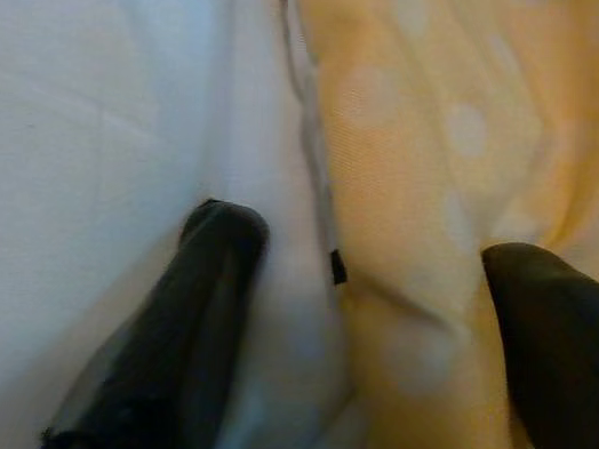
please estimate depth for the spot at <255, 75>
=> roughly 3.9 inches
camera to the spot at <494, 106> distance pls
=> roughly 3.8 inches
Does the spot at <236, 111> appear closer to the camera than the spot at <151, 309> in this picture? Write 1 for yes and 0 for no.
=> 0
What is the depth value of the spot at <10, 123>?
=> roughly 3.5 inches
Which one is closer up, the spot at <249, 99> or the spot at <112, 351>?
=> the spot at <112, 351>
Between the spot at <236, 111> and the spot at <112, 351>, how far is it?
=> roughly 2.2 inches
